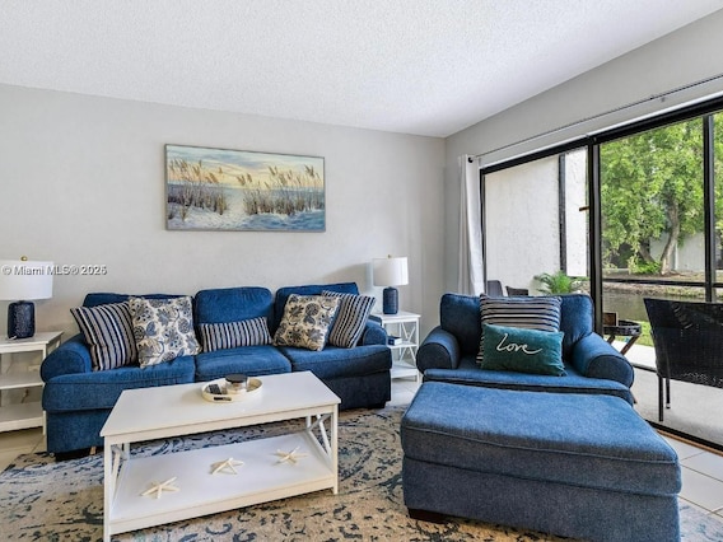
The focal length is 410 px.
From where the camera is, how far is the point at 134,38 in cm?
243

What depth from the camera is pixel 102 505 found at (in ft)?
6.13

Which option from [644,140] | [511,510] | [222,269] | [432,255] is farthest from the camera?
[432,255]

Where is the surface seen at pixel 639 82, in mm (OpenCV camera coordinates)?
(1817, -1239, 2776)

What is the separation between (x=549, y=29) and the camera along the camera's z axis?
2.50 meters

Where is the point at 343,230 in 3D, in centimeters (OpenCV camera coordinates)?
(-19, -40, 410)

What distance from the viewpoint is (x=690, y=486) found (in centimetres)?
211

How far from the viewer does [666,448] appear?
156 centimetres

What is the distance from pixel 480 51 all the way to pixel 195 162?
2.38m

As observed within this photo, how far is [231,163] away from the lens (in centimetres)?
360

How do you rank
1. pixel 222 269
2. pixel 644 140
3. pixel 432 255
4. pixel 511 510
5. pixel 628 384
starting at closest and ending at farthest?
1. pixel 511 510
2. pixel 628 384
3. pixel 644 140
4. pixel 222 269
5. pixel 432 255

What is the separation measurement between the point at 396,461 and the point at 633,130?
2.69m

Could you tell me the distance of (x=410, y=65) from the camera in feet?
9.46

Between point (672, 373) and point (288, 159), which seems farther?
point (288, 159)

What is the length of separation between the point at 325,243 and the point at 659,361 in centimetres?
276

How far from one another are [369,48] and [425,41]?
1.16ft

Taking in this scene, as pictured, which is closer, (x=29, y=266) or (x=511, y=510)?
(x=511, y=510)

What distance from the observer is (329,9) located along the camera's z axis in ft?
7.29

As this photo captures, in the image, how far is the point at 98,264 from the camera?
321cm

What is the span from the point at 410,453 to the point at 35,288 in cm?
265

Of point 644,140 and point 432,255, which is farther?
point 432,255

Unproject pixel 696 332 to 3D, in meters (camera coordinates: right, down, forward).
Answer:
(2.01, 0.37, 2.55)

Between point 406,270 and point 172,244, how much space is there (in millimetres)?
2096
